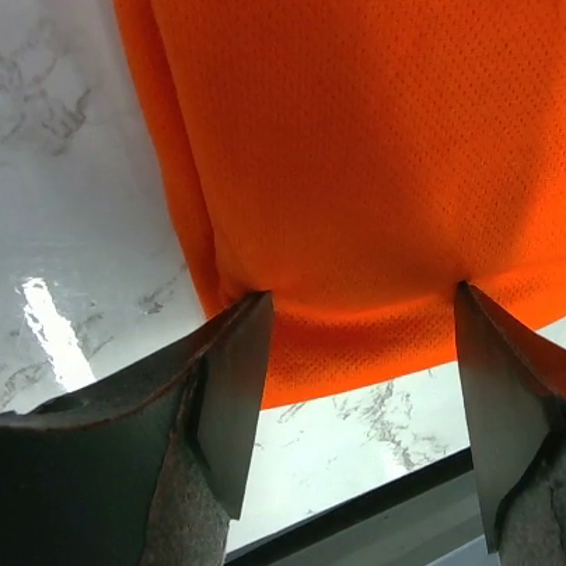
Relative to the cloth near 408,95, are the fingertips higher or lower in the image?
lower
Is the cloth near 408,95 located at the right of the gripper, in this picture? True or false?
true
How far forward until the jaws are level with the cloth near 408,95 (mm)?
17
